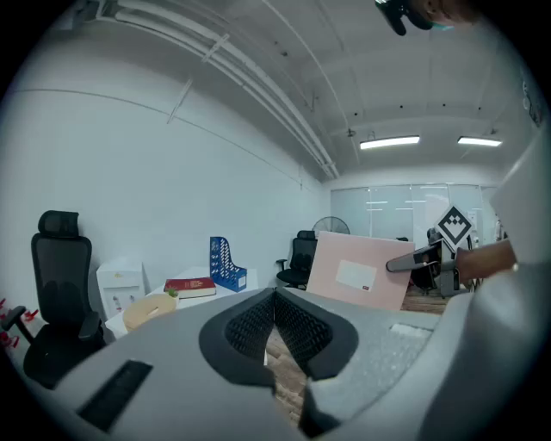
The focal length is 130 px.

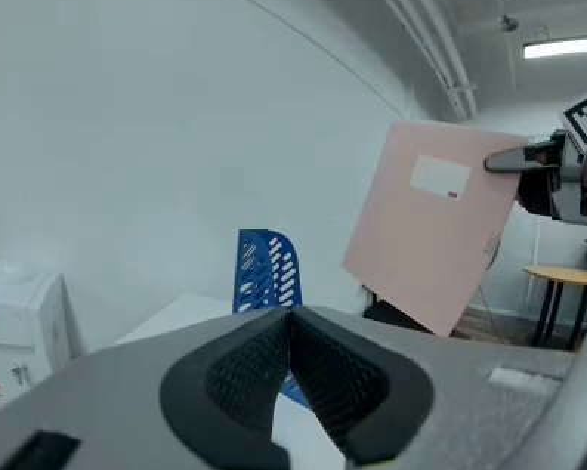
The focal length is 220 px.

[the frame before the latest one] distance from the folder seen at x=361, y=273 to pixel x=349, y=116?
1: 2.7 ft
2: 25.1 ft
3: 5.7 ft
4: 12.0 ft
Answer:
4: 12.0 ft
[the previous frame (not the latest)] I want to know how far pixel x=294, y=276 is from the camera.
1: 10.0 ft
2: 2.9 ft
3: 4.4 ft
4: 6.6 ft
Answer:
4: 6.6 ft
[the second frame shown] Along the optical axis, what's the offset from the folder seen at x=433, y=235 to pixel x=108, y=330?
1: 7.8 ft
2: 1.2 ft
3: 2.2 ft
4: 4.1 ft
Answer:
2: 1.2 ft
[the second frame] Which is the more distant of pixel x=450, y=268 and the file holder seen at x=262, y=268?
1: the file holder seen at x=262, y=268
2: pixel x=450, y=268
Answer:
1: the file holder seen at x=262, y=268
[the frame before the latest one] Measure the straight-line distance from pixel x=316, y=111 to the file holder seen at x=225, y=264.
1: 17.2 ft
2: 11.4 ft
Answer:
2: 11.4 ft
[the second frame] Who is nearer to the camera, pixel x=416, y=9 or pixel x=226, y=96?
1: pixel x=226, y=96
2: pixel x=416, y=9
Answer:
1: pixel x=226, y=96
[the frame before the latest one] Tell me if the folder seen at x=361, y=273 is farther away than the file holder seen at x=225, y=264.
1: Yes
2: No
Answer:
2: No
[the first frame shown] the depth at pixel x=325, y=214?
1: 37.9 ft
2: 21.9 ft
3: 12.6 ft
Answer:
3: 12.6 ft
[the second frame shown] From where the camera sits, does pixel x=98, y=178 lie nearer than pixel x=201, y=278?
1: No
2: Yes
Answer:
2: Yes
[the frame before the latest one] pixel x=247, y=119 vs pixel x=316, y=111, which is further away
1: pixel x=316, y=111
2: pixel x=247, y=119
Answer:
1: pixel x=316, y=111
